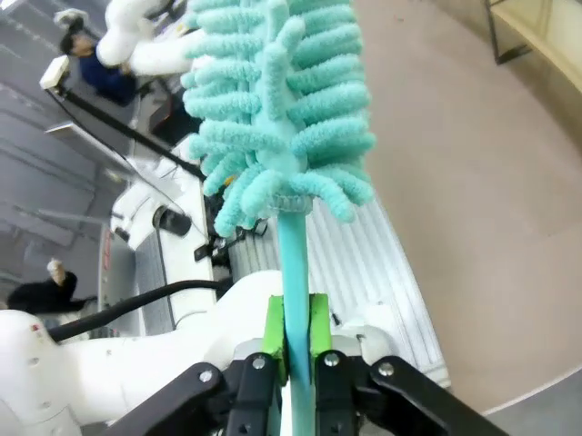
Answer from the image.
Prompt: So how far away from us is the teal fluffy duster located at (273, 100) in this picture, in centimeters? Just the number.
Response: 9.7

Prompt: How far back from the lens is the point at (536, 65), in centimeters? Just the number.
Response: 51.8

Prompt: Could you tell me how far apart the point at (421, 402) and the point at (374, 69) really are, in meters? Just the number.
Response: 0.840

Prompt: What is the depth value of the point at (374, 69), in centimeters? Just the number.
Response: 76.6

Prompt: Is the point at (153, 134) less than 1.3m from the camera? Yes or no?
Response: no

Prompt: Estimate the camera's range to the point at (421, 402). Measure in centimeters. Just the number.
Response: 7.9

